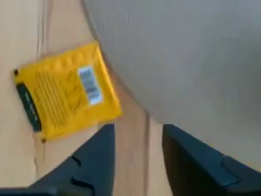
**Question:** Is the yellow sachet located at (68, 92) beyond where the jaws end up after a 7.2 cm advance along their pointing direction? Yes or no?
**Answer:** Yes

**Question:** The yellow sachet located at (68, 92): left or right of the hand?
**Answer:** Left, judging by the image.

